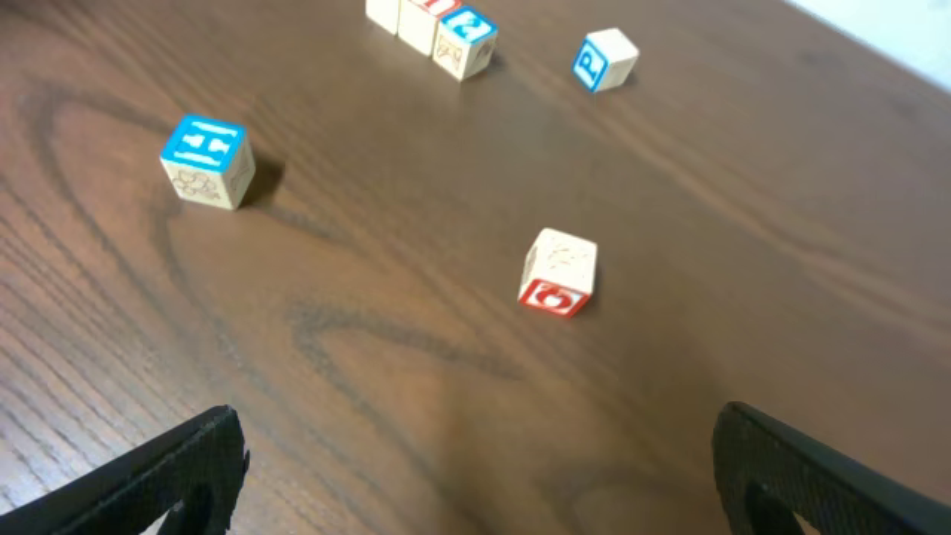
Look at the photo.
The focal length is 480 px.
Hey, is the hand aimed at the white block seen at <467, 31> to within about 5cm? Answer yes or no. no
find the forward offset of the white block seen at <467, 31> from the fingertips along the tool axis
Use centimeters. 27.5cm
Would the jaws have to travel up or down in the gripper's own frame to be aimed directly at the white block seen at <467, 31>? up
